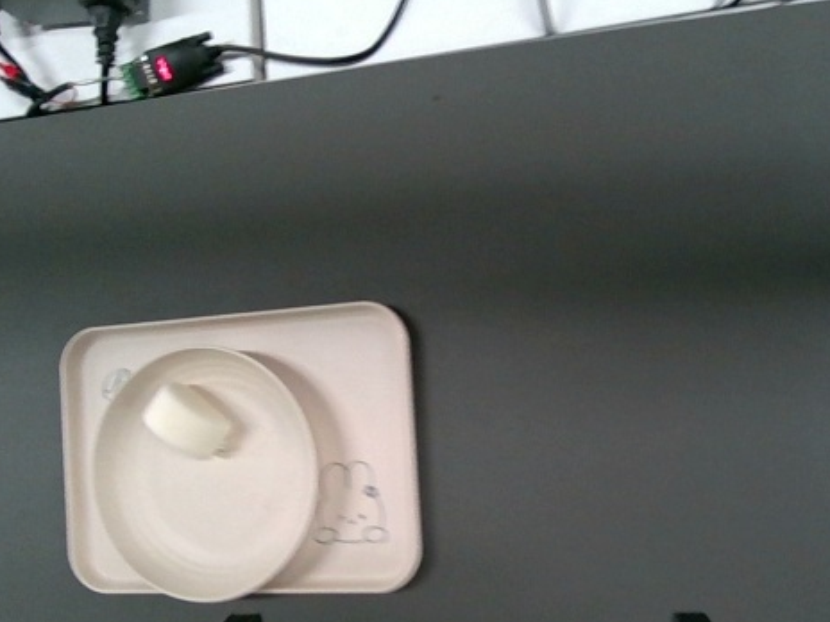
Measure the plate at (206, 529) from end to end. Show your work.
Actual size ~ 20.3 cm
Opposite edges: (205, 347), (205, 601)
Size in pixels = 601 - 347 = 254 px
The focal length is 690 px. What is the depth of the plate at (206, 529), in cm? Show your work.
Depth = focal length * actual size / size in pixels = 690 * 20.3 / 254 = 55.1 cm
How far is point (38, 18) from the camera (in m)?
0.62
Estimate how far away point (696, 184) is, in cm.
49.1
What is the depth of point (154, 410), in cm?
53.2
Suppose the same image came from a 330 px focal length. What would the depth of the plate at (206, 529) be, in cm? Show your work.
Depth = focal length * actual size / size in pixels = 330 * 20.3 / 254 = 26.4 cm
